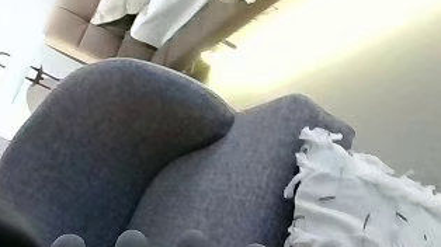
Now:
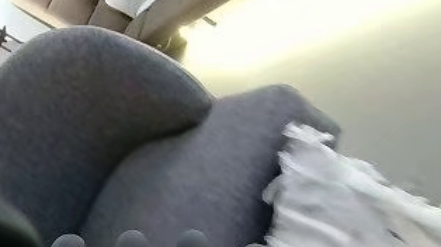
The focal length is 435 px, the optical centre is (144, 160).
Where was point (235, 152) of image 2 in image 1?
[256, 156]
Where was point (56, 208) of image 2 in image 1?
[98, 222]
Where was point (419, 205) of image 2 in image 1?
[426, 192]
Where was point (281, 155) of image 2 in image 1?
[298, 155]
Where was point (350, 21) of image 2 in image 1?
[362, 34]
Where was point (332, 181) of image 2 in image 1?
[343, 174]
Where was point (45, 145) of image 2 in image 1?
[86, 166]
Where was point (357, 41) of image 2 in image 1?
[370, 51]
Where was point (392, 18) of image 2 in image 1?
[401, 28]
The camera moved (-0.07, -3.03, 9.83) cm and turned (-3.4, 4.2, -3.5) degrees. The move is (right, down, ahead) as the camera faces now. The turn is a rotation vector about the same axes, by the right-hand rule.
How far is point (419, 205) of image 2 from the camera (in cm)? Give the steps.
In image 1: (426, 192)
Lens distortion: too large to triangulate
Estimated depth ~ 57.3 cm
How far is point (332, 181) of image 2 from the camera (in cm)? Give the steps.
In image 1: (343, 174)
Lens distortion: small
Without the rotation = (343, 174) rotated by (3.4, -4.2, 3.5) degrees = (305, 159)
Disparity in x = 305 - 332 = -27 px
Pixels from centre = 305 - 144 = 161 px
Depth = (focal length * move right - pixels from centre * move ahead) / disparity = (435 * (-0.07) - 161 * 9.83) / (-27) = (-30.45 - 1582.63) / (-27) = -1613.08 / (-27) = 59.7 cm
